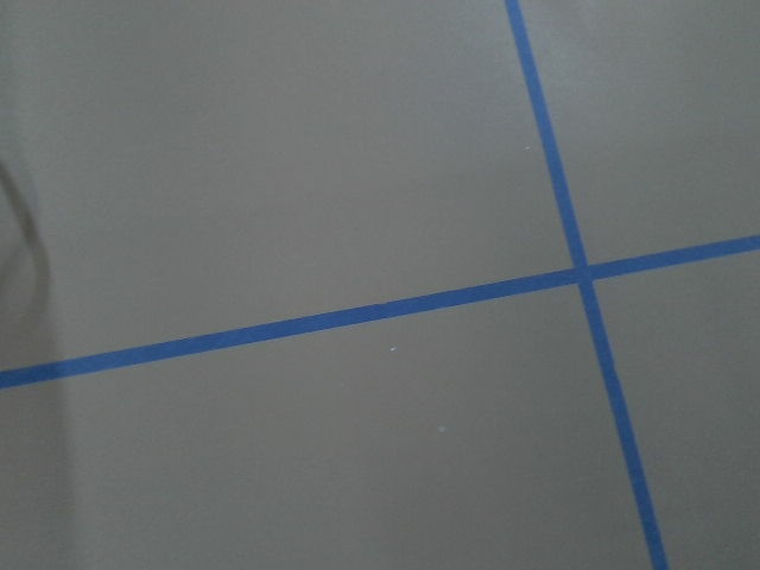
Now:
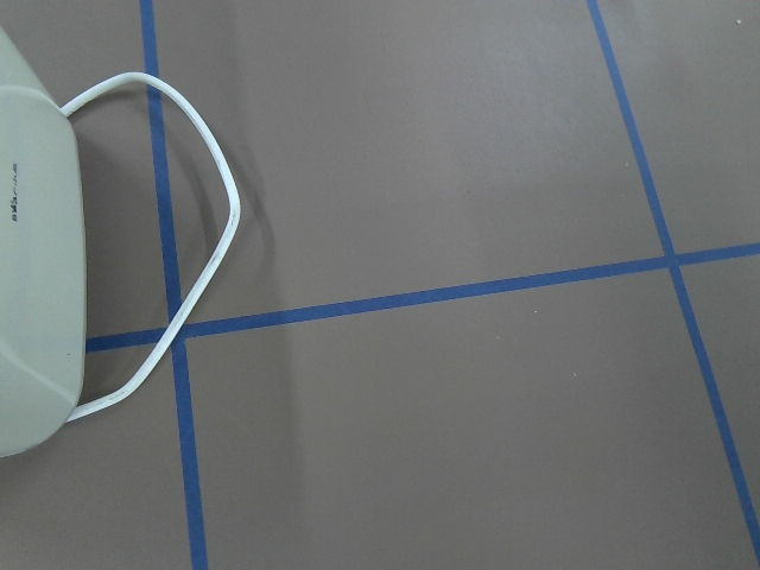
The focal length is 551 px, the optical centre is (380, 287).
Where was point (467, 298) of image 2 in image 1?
[303, 335]
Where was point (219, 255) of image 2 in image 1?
out of view
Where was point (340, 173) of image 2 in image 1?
[140, 178]
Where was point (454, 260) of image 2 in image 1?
[288, 286]
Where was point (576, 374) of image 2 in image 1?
[445, 429]
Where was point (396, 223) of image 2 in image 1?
[212, 240]
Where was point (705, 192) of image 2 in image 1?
[634, 181]
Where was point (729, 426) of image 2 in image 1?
[648, 490]
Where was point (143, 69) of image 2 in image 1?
out of view
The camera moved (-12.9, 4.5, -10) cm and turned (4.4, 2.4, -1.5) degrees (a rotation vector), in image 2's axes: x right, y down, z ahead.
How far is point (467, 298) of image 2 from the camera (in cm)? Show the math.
Same point in image 1: (303, 335)
Lens distortion: small
Without the rotation = (303, 335) rotated by (-4.4, -2.4, 1.5) degrees = (277, 376)
Parallax in x = 277 − 467 = -190 px
Pixels from centre = 277 − 380 = -103 px
Depth = (focal length × move right − pixels from centre × move ahead) ÷ parallax = (551 × (-12.9) − (-103) × (-10)) ÷ (-190) = (-7107.9 − 1030) ÷ (-190) = -8137.9 ÷ (-190) = 42.8 cm
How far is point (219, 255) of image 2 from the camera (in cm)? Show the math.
Same point in image 1: out of view, so can't triangulate
Estimated depth ≈ 38.8 cm
